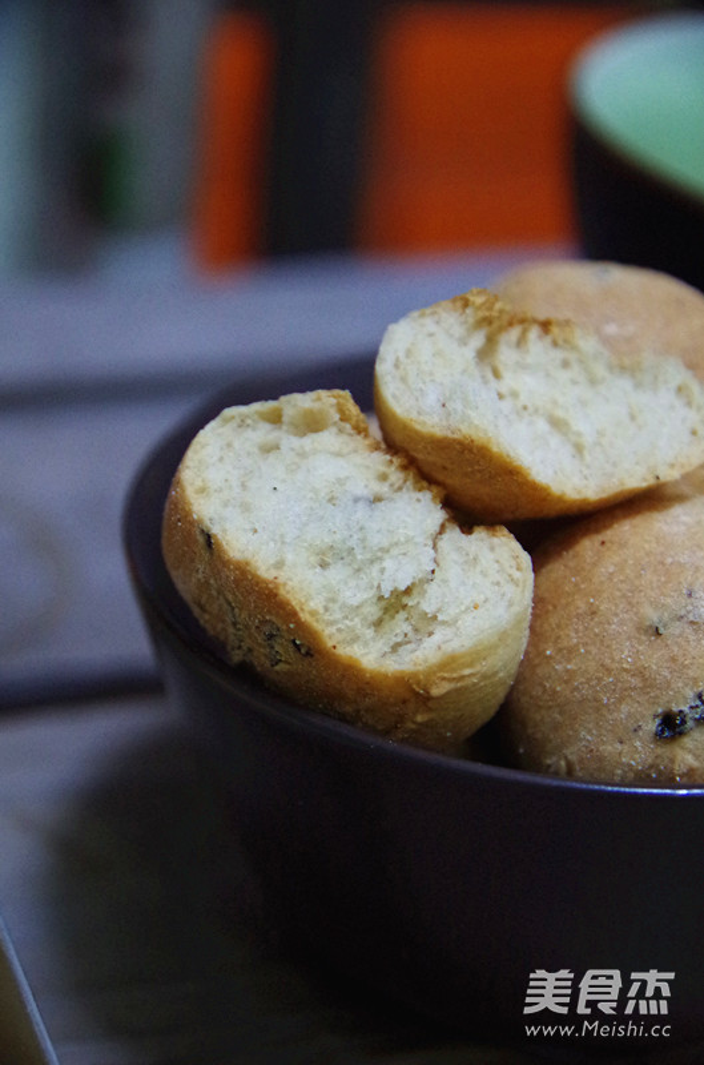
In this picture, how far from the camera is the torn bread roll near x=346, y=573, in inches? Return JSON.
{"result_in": 13}
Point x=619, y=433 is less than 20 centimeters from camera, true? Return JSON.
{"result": false}
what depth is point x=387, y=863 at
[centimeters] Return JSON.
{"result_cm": 31}
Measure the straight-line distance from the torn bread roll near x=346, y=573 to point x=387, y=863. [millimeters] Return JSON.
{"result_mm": 51}
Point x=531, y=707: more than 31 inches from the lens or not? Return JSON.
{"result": false}
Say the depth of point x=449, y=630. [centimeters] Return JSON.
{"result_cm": 31}
